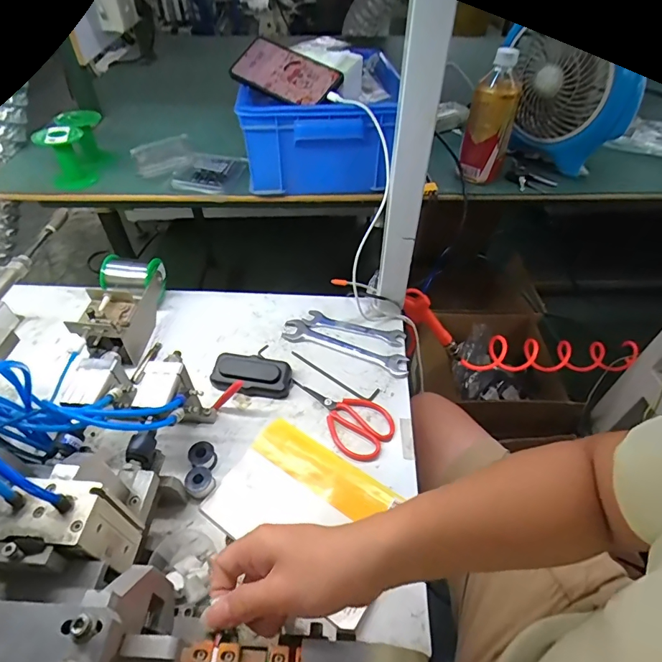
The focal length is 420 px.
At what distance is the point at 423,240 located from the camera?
1.212 metres

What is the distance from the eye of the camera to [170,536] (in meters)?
0.447

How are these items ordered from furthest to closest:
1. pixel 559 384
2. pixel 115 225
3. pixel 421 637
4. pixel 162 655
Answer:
pixel 559 384 → pixel 115 225 → pixel 421 637 → pixel 162 655

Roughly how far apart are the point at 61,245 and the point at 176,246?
56.2cm

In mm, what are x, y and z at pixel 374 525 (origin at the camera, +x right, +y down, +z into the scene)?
(30, 137, 293)

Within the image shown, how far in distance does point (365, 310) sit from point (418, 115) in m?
0.307

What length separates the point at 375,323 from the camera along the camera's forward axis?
0.668 metres

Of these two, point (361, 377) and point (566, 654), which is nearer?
point (566, 654)

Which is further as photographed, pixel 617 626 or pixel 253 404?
pixel 253 404

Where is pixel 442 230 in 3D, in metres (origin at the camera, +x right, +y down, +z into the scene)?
(0.301, -0.272, 1.125)

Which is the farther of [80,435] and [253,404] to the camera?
[253,404]

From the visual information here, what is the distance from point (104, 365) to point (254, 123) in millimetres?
370

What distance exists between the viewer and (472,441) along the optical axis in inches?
24.36

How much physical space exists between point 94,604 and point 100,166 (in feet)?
2.272

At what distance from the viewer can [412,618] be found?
1.315 ft

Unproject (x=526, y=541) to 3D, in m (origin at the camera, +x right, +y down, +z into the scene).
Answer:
(0.149, 0.161, 0.319)

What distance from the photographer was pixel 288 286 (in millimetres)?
1740

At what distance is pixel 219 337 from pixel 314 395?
18.3 cm

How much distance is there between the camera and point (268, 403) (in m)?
0.563

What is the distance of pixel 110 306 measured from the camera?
22.65 inches

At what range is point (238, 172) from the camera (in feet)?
2.333

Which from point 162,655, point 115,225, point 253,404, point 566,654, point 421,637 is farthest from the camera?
point 115,225

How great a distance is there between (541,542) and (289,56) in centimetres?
66.2
